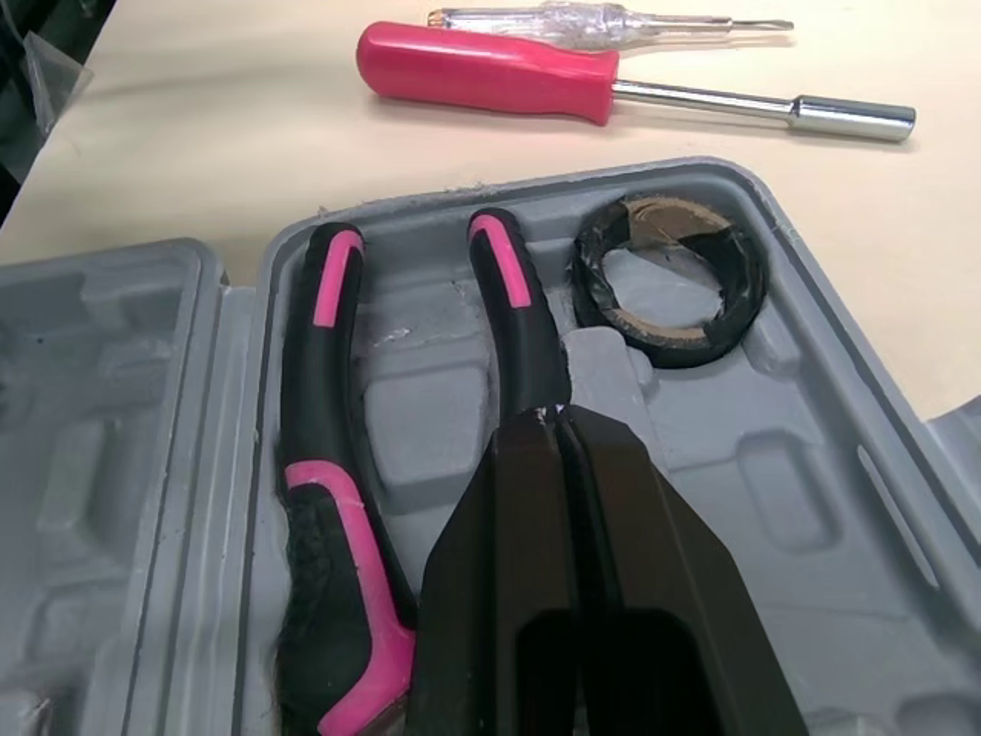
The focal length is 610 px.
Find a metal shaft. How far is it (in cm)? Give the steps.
Pixel: (830, 115)
Edge pixels: (614, 91), (913, 125)
Size in the image = sqrt((913 - 614)^2 + (125 - 91)^2) = 301 px
True size ≈ 9.1 cm
Depth = focal length * true size / size in the image = 610 * 9.1 / 301 = 18.4 cm
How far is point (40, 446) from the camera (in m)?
0.136
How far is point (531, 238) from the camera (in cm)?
15.2
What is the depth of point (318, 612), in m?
0.097
